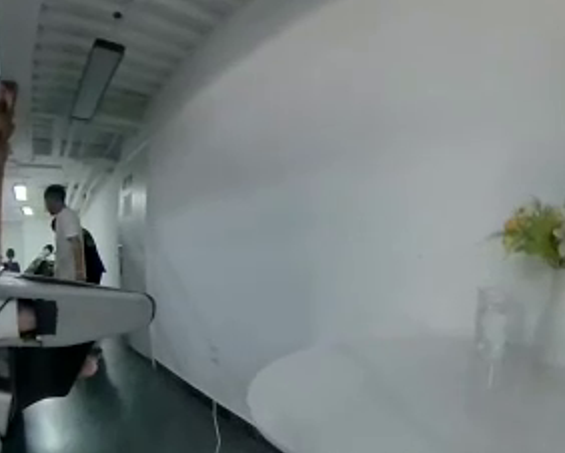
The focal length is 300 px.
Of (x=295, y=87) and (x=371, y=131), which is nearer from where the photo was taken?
(x=371, y=131)

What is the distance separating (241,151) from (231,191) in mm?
211

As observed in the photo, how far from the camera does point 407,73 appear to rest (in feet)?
3.032

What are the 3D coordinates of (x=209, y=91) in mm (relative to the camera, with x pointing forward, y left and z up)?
(2053, 490, 897)

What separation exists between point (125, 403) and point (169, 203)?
1520 millimetres

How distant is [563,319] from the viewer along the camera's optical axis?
1.368 ft

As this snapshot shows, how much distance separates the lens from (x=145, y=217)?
290.5 centimetres

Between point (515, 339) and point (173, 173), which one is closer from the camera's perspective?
point (515, 339)

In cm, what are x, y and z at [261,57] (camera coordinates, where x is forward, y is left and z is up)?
(161.4, 13.1, 89.6)

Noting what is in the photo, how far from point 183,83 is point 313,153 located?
181.8cm

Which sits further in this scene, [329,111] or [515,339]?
[329,111]

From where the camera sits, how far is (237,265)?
1.557 meters

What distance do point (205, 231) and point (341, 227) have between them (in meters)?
1.056

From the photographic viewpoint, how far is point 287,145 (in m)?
1.336

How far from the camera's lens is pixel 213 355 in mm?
1725

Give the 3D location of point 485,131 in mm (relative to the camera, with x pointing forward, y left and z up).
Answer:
(708, -519, 284)

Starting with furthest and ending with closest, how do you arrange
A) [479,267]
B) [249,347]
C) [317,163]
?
1. [249,347]
2. [317,163]
3. [479,267]

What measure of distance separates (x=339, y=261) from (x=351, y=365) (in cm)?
53.5

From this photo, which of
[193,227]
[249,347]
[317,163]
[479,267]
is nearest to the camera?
[479,267]

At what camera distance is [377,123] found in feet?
3.242

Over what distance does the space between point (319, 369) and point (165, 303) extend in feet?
7.086

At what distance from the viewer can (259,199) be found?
4.768 feet

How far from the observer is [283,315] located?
1.241 metres
